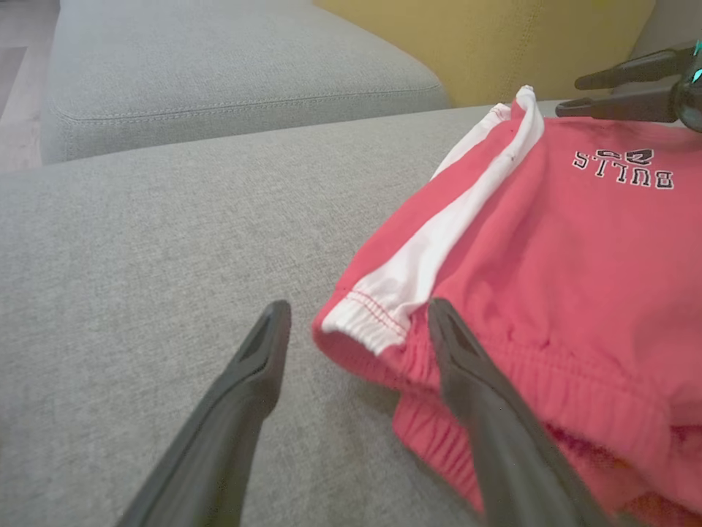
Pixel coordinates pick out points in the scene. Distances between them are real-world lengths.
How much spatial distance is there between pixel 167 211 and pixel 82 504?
0.446 feet

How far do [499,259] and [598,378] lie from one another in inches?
2.32

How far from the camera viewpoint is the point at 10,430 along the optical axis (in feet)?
0.335

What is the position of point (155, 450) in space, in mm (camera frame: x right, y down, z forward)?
(-58, 55, 102)

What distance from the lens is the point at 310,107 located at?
17.98 inches

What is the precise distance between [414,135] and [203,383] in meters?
0.241

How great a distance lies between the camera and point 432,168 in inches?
9.39

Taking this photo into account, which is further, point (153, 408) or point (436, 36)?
point (436, 36)

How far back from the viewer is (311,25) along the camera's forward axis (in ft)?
1.958

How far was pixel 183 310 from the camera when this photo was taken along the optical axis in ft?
0.456

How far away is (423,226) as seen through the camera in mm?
140

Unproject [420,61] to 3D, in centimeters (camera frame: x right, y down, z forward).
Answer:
(11.7, -34.1, 61.3)

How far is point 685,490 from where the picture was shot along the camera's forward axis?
84 mm

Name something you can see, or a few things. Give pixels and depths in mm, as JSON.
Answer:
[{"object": "red shorts", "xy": [583, 293], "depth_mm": 127}]

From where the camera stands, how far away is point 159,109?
38.7 centimetres

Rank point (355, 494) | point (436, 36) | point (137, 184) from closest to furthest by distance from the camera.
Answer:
point (355, 494), point (137, 184), point (436, 36)

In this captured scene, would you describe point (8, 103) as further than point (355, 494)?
Yes

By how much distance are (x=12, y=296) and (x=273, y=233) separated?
0.108 meters
